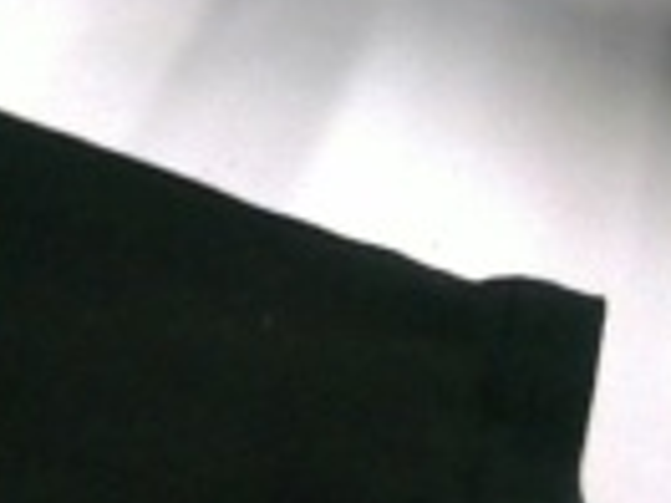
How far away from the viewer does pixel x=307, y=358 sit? 9 inches.
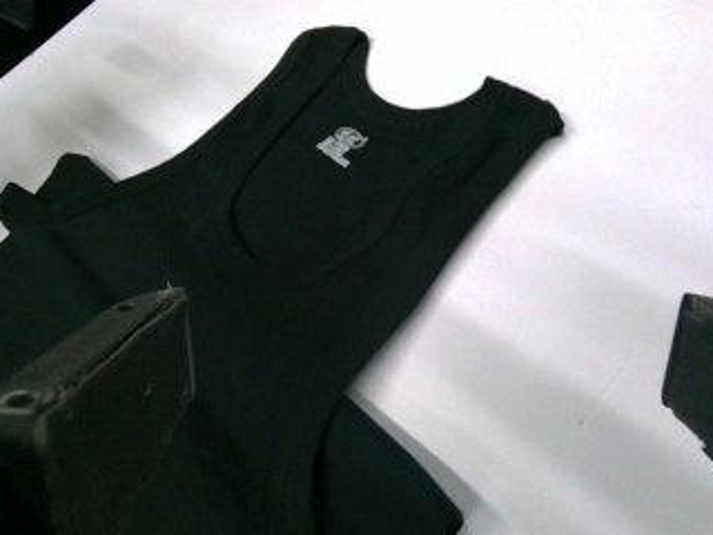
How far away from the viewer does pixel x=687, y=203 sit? 8 inches.
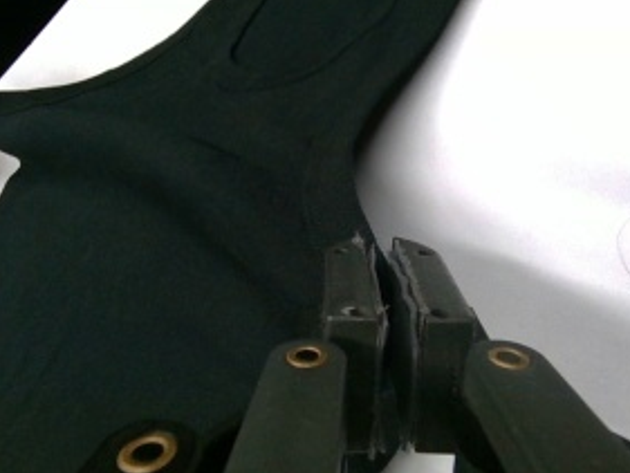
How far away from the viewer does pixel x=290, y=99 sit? 10 inches.
